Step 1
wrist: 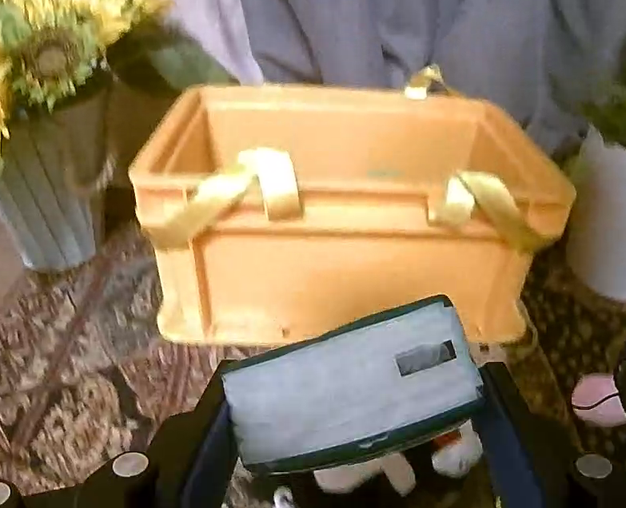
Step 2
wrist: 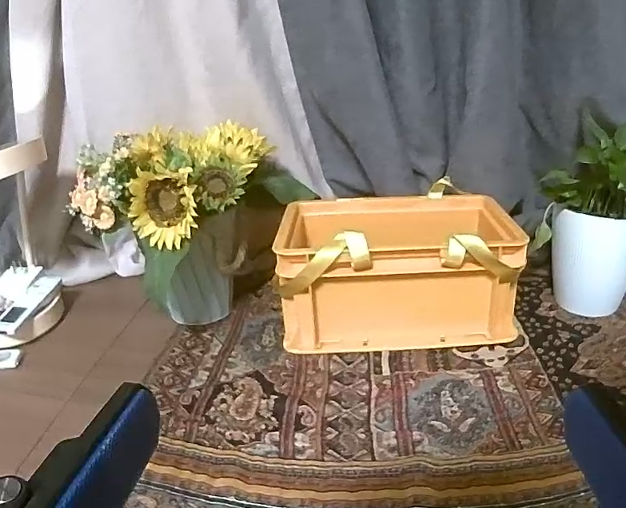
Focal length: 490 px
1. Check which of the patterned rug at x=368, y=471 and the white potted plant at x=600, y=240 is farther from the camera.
the white potted plant
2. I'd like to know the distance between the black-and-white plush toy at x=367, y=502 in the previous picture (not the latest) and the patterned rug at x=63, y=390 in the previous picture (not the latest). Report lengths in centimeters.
about 23.6 centimeters
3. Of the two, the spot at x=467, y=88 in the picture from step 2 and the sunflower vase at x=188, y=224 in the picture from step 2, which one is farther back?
the spot at x=467, y=88 in the picture from step 2
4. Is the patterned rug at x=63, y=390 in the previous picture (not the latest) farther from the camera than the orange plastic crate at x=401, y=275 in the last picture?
no
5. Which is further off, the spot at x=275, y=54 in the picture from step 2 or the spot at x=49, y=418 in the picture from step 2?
the spot at x=275, y=54 in the picture from step 2
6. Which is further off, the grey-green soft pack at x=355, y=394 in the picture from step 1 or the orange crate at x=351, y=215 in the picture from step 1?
the orange crate
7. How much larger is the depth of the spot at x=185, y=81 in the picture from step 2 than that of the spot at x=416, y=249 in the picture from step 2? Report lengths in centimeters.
about 19.4 centimeters
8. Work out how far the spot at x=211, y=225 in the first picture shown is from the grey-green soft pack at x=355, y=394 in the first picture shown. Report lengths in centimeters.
about 21.8 centimeters
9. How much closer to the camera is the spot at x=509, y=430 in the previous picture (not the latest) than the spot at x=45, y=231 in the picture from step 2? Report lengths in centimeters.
75.0 centimeters
